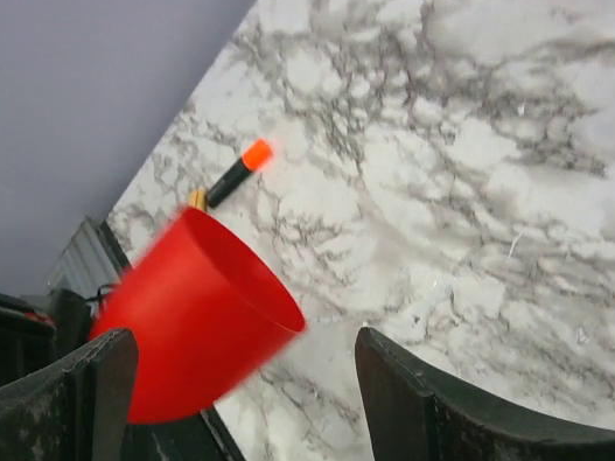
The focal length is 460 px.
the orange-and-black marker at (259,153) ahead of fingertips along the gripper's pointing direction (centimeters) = 39
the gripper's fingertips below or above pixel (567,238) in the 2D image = below
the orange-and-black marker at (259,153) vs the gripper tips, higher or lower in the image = higher
